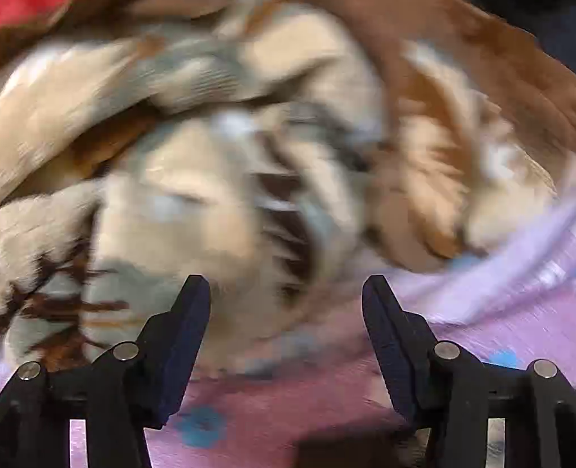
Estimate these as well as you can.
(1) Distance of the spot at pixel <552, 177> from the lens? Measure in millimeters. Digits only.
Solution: 222
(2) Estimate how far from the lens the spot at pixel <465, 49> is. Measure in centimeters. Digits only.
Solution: 26.9
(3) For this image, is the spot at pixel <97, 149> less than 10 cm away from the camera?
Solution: no
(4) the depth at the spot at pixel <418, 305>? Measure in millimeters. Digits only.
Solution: 188
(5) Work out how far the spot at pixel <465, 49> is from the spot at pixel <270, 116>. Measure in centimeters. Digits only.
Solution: 23.7
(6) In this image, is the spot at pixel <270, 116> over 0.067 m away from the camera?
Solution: yes
